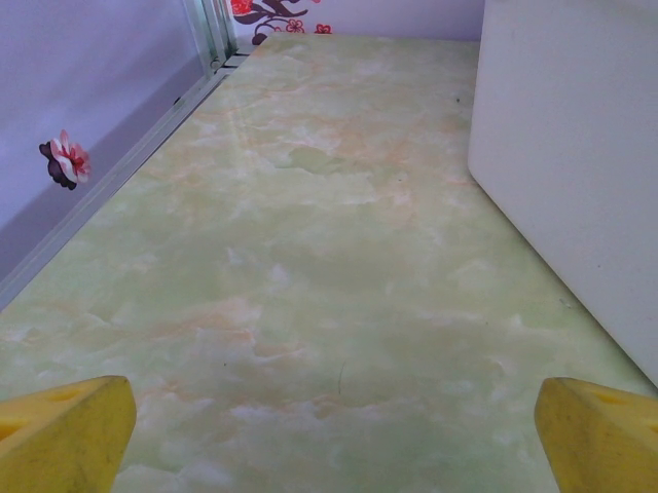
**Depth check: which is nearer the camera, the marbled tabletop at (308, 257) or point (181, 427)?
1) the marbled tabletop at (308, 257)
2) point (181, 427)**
2

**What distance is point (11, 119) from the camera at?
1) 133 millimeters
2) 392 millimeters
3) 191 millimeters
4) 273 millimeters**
4

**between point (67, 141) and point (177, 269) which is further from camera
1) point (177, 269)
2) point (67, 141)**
2

